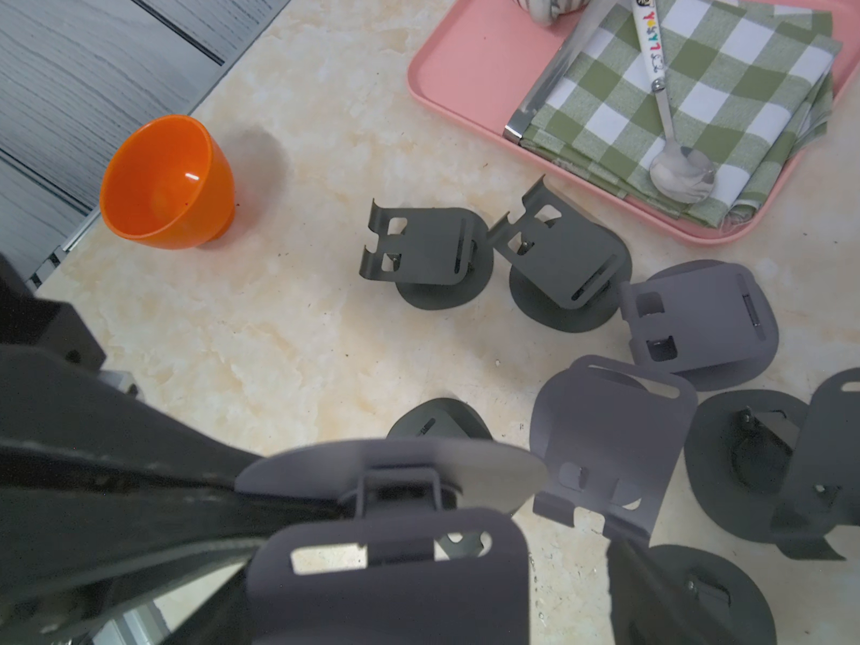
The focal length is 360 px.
Operator: Along the approach axis only, how far from the fingertips to the spoon in mm? Format: JSON
Robot: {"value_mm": 208}
Operator: Along the approach axis only, how far from the fingertips to the pink tray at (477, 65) in mm? Format: JSON
Robot: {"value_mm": 329}
Operator: Calculate the end-effector-frame translation, excluding approach, that aligns the gripper with the spoon. (in mm) Format: JSON Positive means right and down.
Robot: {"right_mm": 155, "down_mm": -78}
